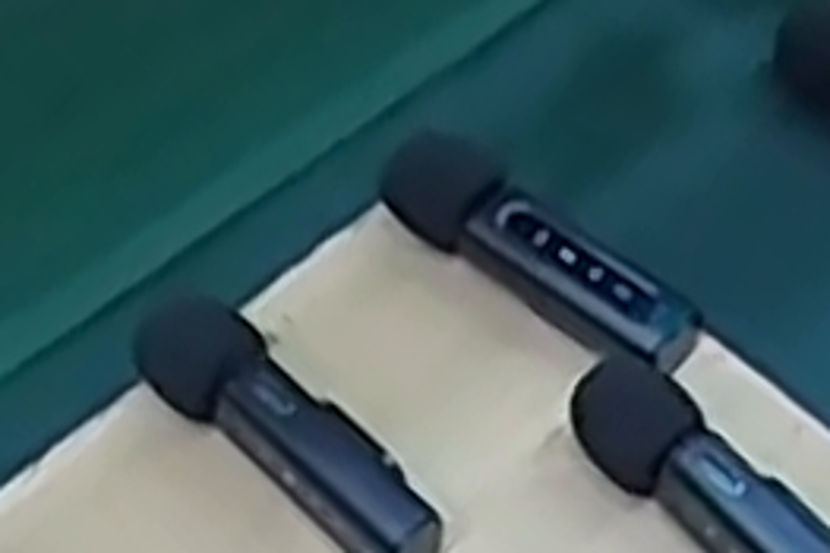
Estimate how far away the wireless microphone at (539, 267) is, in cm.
38.8
